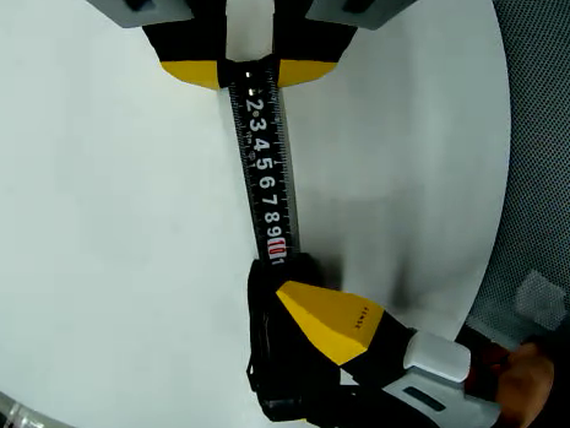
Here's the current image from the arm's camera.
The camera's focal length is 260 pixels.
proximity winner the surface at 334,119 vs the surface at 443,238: The surface at 334,119
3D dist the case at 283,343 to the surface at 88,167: 14.9 centimetres
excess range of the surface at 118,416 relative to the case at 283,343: 12.4 centimetres
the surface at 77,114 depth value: 10.8 centimetres
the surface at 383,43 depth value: 12.2 centimetres
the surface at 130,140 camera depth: 12.1 centimetres
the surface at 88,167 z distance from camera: 12.1 centimetres
